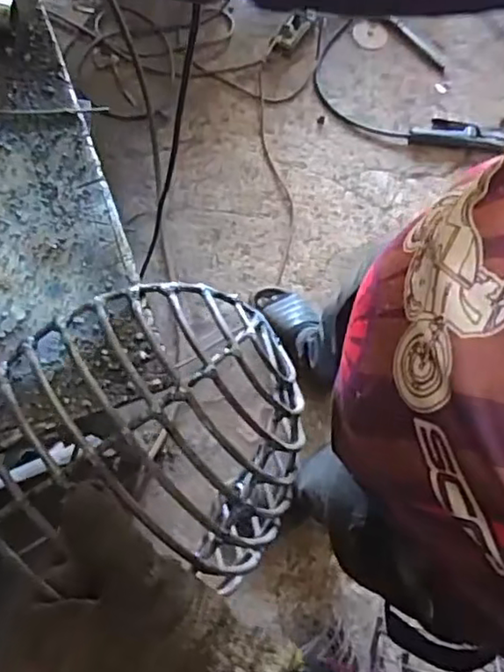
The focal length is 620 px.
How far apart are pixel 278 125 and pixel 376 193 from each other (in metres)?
0.28

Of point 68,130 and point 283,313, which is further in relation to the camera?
point 283,313

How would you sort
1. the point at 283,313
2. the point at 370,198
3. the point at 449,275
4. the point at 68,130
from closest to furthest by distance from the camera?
the point at 449,275 < the point at 68,130 < the point at 283,313 < the point at 370,198

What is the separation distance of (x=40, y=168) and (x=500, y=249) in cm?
27.6

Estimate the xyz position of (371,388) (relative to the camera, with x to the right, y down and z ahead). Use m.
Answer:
(0.060, 0.025, 0.331)

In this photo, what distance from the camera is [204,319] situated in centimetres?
126.9

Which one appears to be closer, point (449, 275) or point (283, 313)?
point (449, 275)

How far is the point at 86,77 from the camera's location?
4.446ft

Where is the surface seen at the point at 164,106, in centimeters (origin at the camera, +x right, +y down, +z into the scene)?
(-20.3, -53.2, 135.6)

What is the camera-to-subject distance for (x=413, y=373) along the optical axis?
0.973 feet

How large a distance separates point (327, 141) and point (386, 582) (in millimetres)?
1135

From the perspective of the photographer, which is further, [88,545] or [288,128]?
[288,128]

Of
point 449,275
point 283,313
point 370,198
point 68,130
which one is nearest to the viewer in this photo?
point 449,275

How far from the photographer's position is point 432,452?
292 mm

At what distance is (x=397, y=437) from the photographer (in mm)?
308

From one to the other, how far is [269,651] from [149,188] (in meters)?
1.18

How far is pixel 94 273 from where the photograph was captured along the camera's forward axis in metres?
0.37

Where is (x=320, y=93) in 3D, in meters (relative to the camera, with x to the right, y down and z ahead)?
(0.158, -0.584, 1.442)

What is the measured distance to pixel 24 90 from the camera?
39.5 centimetres

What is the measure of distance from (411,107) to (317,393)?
74.7 cm

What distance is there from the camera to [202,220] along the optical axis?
1350 millimetres

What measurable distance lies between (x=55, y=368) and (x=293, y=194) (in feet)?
3.68

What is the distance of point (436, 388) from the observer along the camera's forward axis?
0.28 metres
